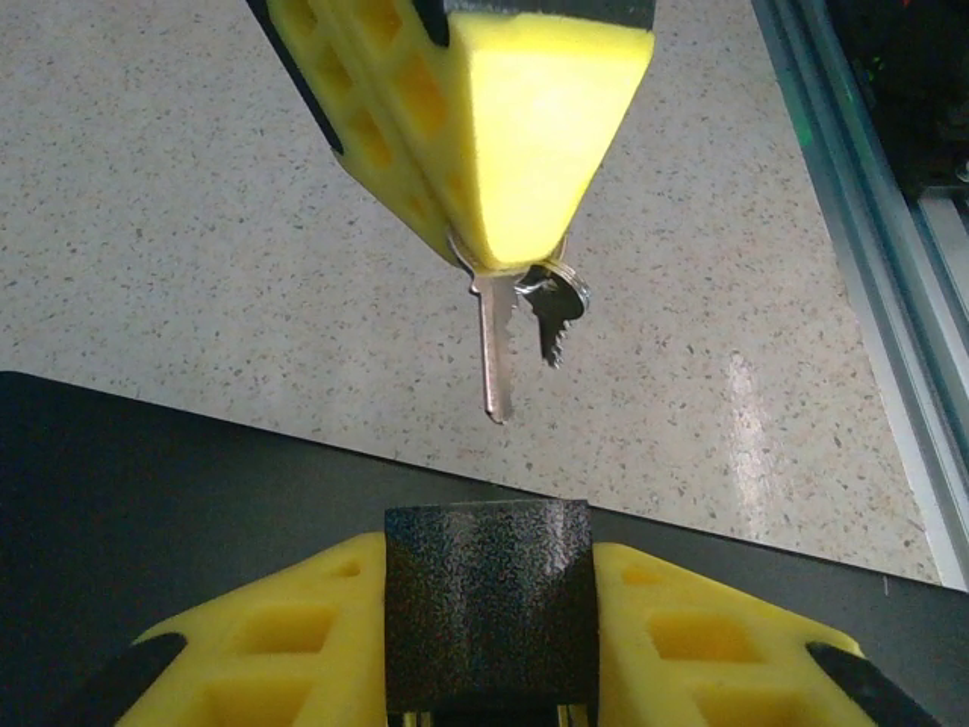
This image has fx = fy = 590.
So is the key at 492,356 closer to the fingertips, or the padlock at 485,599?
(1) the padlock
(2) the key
(1) the padlock
